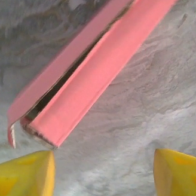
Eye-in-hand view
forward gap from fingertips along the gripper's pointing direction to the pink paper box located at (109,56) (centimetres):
6.7
